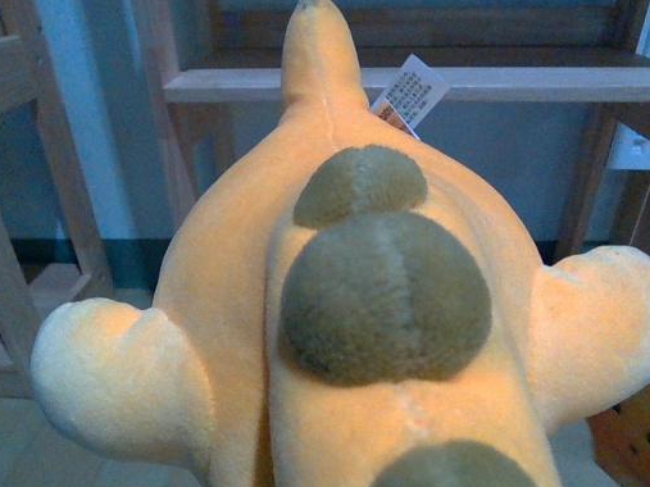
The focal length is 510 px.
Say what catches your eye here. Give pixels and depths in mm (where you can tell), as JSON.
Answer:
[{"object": "orange-yellow plush animal", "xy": [371, 292], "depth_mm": 62}, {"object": "shelf board", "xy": [563, 83]}, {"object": "white label", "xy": [412, 91]}]

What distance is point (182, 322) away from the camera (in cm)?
12.9

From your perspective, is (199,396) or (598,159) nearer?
(199,396)

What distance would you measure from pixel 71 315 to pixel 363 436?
107 millimetres

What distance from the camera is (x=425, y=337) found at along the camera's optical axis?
61 millimetres

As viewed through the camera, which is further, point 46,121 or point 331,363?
point 46,121

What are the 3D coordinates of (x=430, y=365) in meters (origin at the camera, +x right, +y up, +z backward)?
(0.013, -0.015, -0.062)

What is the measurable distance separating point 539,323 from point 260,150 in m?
0.092

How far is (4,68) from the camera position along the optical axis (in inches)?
28.71

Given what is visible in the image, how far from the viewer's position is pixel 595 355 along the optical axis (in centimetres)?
13.2

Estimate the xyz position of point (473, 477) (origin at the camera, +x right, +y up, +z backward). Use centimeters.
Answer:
(1.7, -2.7, -5.7)

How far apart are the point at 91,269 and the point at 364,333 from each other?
1.008 metres

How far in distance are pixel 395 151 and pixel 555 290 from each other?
82 mm

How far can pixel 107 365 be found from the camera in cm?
12.6

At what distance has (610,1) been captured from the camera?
2.696 feet

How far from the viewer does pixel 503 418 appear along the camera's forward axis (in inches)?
2.51

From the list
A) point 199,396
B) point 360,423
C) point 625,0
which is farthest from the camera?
point 625,0

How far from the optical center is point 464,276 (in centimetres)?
6.6
